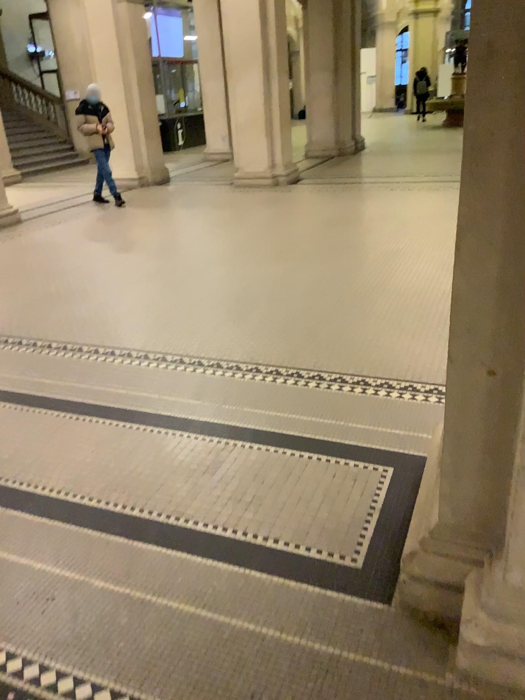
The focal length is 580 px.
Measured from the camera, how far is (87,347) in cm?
382

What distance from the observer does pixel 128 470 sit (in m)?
2.52

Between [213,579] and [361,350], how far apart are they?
74.9 inches

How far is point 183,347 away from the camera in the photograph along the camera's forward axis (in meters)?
3.71

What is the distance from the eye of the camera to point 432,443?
2.44 metres

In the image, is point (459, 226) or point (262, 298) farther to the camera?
point (262, 298)

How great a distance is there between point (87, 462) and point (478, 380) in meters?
1.80

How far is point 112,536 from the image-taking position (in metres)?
2.14

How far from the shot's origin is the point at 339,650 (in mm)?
1638

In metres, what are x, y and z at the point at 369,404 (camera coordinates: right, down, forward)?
(0.54, 0.31, 2.89)

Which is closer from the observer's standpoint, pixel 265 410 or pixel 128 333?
pixel 265 410

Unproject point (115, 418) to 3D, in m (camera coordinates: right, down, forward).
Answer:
(-0.74, 0.39, 2.96)

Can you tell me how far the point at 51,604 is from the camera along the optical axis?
6.13 feet

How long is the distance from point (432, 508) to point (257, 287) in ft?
10.3

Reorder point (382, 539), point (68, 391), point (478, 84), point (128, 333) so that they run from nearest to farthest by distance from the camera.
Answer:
point (478, 84) < point (382, 539) < point (68, 391) < point (128, 333)

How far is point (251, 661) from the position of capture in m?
1.62

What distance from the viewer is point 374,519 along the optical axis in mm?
2117

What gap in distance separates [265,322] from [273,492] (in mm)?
1847

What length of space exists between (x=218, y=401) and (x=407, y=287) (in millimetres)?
2058

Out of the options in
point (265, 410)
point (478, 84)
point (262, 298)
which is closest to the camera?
point (478, 84)

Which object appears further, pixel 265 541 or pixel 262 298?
pixel 262 298

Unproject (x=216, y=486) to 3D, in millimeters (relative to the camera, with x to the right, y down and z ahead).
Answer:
(-184, 588, 2371)

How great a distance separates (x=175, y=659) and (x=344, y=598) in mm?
537
